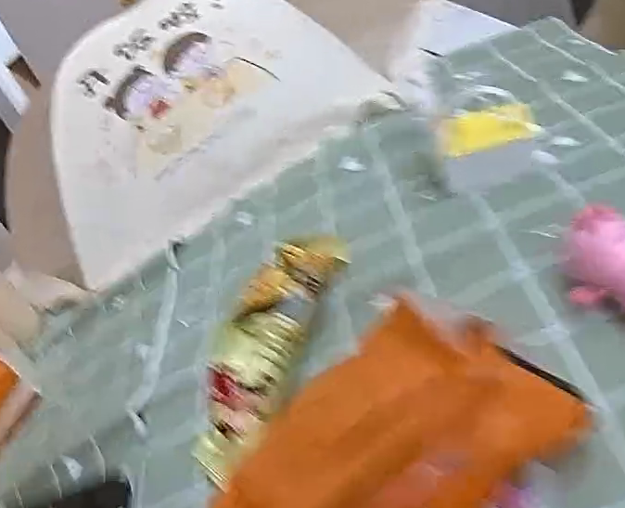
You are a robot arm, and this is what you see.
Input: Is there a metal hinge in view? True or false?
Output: false
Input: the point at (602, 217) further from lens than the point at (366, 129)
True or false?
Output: false
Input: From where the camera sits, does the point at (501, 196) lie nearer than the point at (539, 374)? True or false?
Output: false
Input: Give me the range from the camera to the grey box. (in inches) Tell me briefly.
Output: Looks like 13.8 inches.
